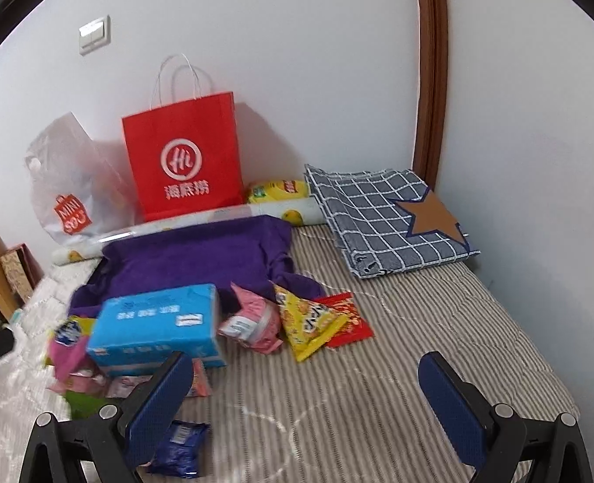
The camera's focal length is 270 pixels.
* **distance from camera to the checked cushion at (390, 222):** 48 centimeters.
* **lens-to-yellow bag at (307, 323) distance:** 28 centimeters.
* **camera-to-red packet at (353, 316) distance:** 30 centimeters.
* **the bed at (399, 410) depth from viewpoint:** 21 centimeters.
* **the dark blue packet at (178, 450) camera depth:** 16 centimeters.
* **3D distance between the blue tissue box at (158, 323) and the pink packet at (252, 323):** 10 centimeters.
